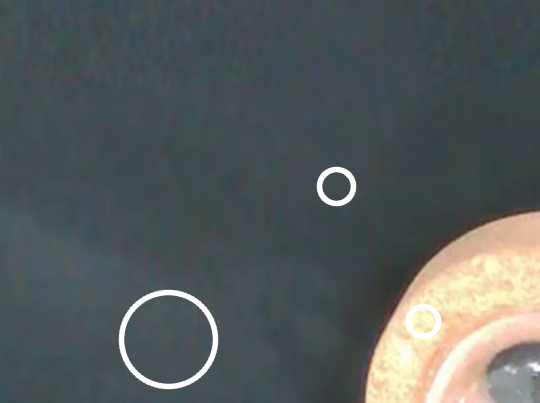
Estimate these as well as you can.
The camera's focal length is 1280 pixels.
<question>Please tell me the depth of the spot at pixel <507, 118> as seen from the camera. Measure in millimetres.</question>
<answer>Depth: 286 mm.</answer>
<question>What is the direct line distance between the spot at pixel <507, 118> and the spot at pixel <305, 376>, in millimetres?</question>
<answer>Looks like 81 mm.</answer>
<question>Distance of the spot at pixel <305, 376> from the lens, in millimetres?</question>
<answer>Somewhere near 314 mm.</answer>
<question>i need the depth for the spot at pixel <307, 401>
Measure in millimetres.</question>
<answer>Estimated at 315 mm.</answer>
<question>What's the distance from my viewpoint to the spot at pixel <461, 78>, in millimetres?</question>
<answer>I'd say 286 mm.</answer>
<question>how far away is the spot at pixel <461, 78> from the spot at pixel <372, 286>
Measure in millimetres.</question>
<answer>Best guess: 54 mm.</answer>
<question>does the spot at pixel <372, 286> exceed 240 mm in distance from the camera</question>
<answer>Yes</answer>
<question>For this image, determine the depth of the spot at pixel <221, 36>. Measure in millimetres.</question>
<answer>I'd say 299 mm.</answer>
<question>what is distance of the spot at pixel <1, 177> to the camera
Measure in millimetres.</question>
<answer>Looks like 324 mm.</answer>
